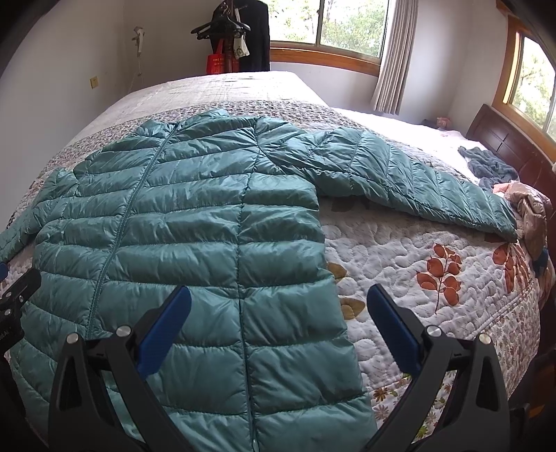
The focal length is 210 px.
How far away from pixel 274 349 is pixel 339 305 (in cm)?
5.8

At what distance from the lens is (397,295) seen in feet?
0.587

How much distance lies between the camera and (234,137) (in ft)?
1.002

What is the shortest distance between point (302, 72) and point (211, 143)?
174.6 centimetres

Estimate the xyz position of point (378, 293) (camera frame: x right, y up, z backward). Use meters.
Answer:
(0.050, -0.032, -0.095)

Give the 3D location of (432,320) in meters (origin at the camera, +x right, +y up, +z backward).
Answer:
(0.148, -0.089, -0.154)

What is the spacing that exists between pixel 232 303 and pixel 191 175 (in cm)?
17.7

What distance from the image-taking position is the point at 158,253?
0.173m

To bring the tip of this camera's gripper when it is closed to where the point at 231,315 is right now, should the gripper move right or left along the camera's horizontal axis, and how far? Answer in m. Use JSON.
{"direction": "left", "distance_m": 0.037}

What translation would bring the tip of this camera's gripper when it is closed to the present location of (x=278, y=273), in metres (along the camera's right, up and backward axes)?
(-0.001, 0.001, -0.039)

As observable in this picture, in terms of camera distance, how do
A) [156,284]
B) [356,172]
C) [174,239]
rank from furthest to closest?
[356,172], [174,239], [156,284]

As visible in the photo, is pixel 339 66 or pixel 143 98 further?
pixel 339 66

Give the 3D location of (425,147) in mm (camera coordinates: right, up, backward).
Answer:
(950, 525, -1076)

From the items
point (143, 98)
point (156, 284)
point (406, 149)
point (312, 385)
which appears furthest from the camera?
point (143, 98)

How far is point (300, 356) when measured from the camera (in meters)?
0.128

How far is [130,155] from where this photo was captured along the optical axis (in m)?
0.297

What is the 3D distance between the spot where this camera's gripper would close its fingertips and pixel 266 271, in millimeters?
42

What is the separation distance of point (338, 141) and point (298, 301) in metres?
0.232

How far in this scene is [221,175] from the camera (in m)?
0.253

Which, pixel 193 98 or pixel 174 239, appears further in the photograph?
pixel 193 98

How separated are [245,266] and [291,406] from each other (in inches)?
4.57

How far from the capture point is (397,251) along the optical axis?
0.700 feet

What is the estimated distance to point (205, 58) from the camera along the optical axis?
4.147 ft

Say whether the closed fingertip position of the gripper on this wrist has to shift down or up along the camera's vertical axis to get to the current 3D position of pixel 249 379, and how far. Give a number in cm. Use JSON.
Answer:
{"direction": "down", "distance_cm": 6.7}

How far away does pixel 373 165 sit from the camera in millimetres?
252

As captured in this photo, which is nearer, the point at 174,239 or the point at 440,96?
the point at 174,239

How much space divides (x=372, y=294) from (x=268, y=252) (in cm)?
9.8
